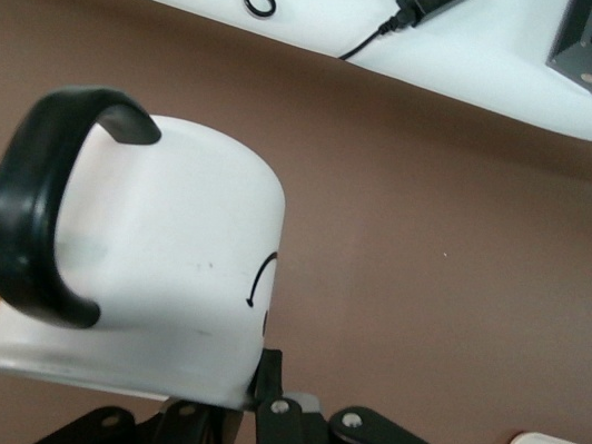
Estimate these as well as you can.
Q1. How far is the black handle at 35,208 from me, looking through this camera? Use cm.
A1. 7.6 cm

Q2. What depth does the camera see the surface at 36,142 at? Use cm.
A2. 8.0 cm

Q3. Between the black handle at 35,208 and the surface at 554,328, how far is it? Use cm.
A3. 59.3 cm

Q4. Out of the surface at 554,328 and the surface at 77,344, which one is the farther away?
A4. the surface at 554,328

Q5. In the actual world, the surface at 96,176 is how far from the surface at 331,167? Use cm.
A5. 38.1 cm

Q6. checking depth order, the surface at 190,280 or the surface at 331,167 nearer the camera?
A6. the surface at 190,280

Q7. Along the viewing direction, how far away is the surface at 341,362? Use cm.
A7. 46.3 cm

